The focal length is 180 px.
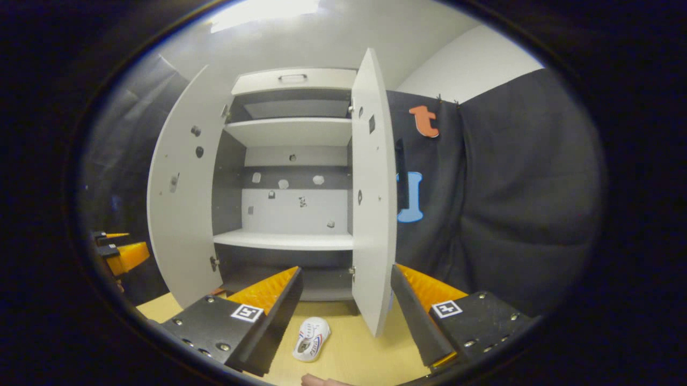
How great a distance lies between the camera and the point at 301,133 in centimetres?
62.6

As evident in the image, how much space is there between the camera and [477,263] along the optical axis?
2.501 ft

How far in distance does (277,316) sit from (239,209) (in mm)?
767

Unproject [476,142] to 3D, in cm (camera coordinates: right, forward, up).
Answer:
(87.2, 82.8, 40.8)

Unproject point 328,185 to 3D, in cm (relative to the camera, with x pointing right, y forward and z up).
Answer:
(-7.6, 78.0, 6.0)

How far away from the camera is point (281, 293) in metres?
0.097

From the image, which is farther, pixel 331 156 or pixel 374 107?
pixel 331 156

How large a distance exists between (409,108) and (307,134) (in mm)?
740

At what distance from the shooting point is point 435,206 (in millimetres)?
916

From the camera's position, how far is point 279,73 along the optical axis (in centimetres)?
48.4

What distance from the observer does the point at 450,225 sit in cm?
93.9

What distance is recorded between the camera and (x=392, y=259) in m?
0.240

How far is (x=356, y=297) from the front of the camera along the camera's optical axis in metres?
0.416

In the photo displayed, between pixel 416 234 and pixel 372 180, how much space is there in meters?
0.752

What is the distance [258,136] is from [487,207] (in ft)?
4.209

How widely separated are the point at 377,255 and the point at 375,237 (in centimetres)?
3.9

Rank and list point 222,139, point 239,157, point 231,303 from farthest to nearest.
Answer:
1. point 239,157
2. point 222,139
3. point 231,303

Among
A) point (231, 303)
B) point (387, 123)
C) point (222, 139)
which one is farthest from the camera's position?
point (222, 139)

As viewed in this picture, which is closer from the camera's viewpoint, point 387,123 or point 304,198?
point 387,123

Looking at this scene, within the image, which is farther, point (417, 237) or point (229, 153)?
point (417, 237)

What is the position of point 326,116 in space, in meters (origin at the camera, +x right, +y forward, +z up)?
(-0.092, 0.752, 0.453)

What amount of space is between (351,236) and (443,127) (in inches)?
39.14

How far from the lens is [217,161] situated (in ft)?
1.585
